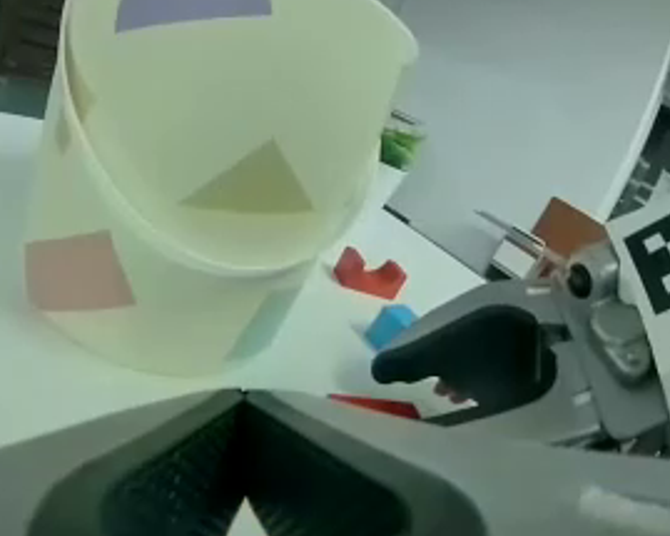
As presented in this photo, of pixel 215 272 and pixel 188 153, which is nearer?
pixel 188 153

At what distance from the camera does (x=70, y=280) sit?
13.8cm

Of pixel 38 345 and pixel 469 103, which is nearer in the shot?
pixel 38 345

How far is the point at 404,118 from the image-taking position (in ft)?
7.825

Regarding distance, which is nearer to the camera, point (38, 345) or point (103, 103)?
point (103, 103)

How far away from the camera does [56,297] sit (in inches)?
5.64

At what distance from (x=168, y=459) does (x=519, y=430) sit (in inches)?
5.92

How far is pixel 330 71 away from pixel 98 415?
6.43 inches

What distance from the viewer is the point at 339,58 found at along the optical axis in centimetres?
11.5

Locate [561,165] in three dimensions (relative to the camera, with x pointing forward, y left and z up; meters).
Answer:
(2.198, -1.411, 0.571)

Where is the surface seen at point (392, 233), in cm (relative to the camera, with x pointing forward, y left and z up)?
(61.5, -9.2, 5.5)

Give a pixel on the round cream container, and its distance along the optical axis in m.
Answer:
(205, 170), 0.120 m

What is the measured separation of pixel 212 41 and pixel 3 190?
23.0cm

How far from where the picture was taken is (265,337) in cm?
19.7

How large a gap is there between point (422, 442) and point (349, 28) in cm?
12.0

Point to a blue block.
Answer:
(394, 322)

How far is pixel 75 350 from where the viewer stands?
15.2 centimetres

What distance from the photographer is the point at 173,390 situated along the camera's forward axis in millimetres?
168

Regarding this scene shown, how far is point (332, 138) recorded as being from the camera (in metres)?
0.133
